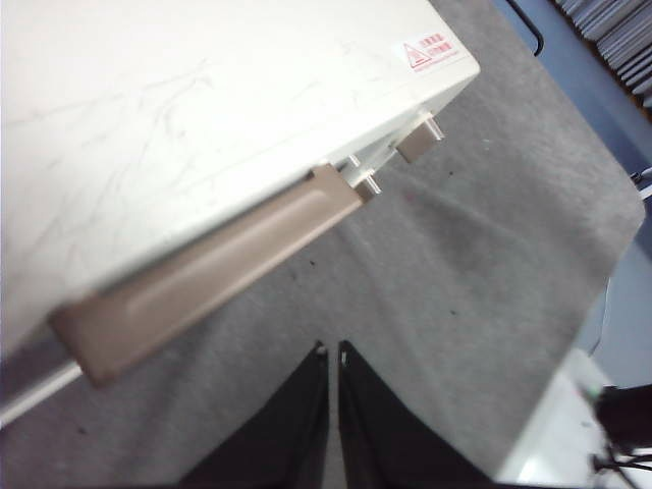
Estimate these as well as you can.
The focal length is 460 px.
Out of the spot at pixel (503, 300) and the handle at (205, 275), which is closer in? handle at (205, 275)
Determine whether the spot at pixel (199, 285) or the spot at pixel (57, 201) is closer to the camera. spot at pixel (57, 201)
Give me the range from the camera to the spot at pixel (403, 474). Measure in centimetres. 6.7
